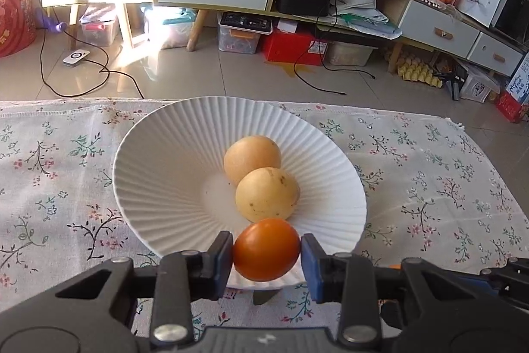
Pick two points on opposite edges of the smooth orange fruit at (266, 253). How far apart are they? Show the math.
Physical size ≈ 2.9 cm
Edge pixels: (266, 219), (266, 281)
Apparent size = 281 - 219 = 62 px
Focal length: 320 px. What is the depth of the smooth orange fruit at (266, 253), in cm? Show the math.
Depth = focal length · physical size / apparent size = 320 · 2.9 / 62 = 15.0 cm
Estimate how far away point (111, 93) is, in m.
0.846
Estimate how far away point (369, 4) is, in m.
1.089
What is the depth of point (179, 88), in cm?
93.9
